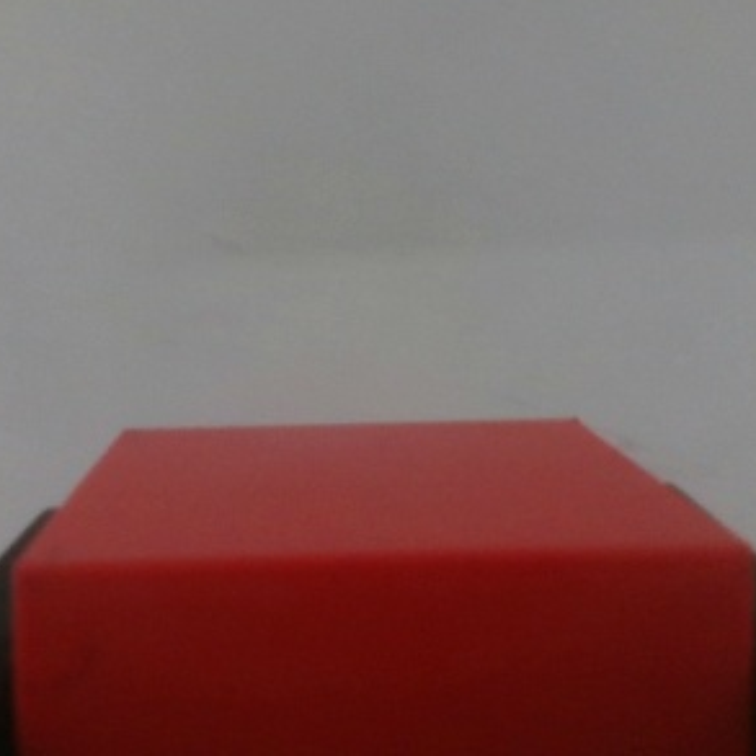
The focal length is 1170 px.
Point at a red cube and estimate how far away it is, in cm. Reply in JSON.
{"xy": [385, 584], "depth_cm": 9.0}
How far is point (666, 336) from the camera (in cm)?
20.7
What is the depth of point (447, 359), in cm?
20.5
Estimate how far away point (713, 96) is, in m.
0.209
